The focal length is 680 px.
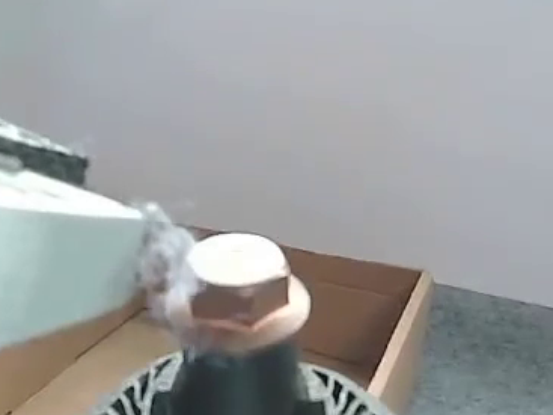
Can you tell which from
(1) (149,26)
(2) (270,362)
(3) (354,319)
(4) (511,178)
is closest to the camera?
(2) (270,362)

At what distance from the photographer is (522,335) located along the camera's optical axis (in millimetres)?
413

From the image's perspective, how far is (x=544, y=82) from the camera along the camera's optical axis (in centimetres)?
40.4

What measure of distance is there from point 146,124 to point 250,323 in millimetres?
440

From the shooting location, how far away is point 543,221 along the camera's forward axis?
1.411 feet

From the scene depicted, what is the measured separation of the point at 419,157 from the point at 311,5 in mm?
120

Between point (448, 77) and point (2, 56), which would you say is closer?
point (448, 77)

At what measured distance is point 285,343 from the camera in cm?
10.4

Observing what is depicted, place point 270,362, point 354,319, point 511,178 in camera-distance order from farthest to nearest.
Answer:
1. point 511,178
2. point 354,319
3. point 270,362

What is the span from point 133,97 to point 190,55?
61 mm

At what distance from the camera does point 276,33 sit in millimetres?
458

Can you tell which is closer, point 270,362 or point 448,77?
point 270,362

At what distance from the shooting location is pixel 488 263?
45.3 centimetres

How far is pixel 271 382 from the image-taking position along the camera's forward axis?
105mm

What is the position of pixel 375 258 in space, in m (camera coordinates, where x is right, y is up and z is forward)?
(0.071, -0.036, 0.484)

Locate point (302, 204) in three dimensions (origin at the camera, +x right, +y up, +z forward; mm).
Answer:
(18, 2, 494)

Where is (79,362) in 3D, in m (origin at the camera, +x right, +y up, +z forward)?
(-0.110, -0.086, 0.384)

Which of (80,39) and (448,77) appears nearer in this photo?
(448,77)

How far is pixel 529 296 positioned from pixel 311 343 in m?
0.160

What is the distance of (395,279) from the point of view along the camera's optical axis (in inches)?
13.96

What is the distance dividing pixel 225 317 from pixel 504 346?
1.126ft

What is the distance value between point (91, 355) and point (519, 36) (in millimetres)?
308

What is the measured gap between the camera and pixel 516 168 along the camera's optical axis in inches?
16.80
